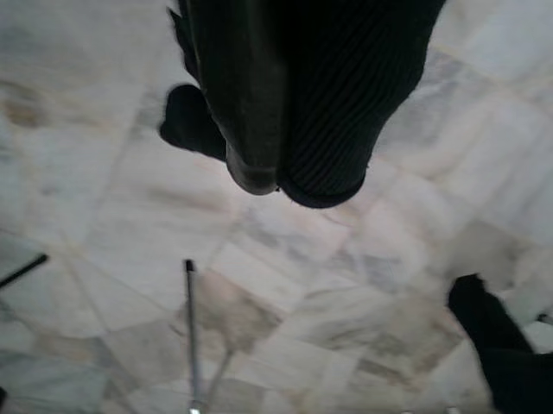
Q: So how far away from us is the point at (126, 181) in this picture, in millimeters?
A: The point at (126, 181) sits about 816 mm away.
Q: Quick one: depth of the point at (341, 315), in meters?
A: It's about 1.054 m away.
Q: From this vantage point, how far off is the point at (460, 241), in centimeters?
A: 91.7 cm from the camera.
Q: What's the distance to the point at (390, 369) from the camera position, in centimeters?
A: Its depth is about 123.8 cm.
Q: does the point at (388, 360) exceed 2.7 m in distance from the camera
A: no
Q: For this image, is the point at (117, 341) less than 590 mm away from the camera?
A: no
